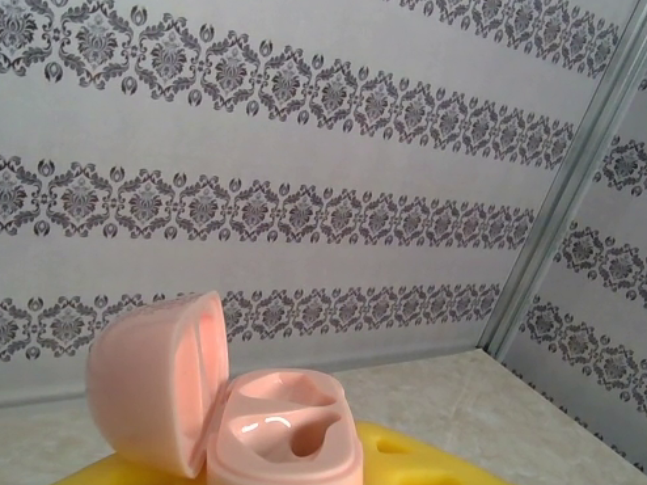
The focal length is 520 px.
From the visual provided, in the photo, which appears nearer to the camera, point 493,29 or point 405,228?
point 493,29

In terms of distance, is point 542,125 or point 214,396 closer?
point 214,396

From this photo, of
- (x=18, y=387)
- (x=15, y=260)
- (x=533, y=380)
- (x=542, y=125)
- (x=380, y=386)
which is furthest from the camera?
(x=533, y=380)

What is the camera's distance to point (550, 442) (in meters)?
0.676

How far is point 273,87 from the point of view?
19.85 inches

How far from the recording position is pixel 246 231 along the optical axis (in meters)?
0.558

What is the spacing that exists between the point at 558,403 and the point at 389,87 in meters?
0.579

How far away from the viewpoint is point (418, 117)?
62.3cm

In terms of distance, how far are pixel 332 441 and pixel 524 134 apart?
748 millimetres

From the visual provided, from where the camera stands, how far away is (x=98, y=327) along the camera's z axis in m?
0.506

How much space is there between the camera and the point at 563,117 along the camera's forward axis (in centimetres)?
77.3

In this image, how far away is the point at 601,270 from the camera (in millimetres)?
794

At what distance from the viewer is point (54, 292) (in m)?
0.466

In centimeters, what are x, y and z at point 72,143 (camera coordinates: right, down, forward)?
(-21.2, -8.4, 42.2)

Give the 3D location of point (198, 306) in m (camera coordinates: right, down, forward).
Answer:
(-0.020, 0.010, 0.082)

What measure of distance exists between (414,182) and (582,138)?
1.025ft

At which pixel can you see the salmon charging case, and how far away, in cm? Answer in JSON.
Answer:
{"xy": [284, 467], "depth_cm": 6.2}

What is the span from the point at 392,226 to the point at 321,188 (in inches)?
5.30
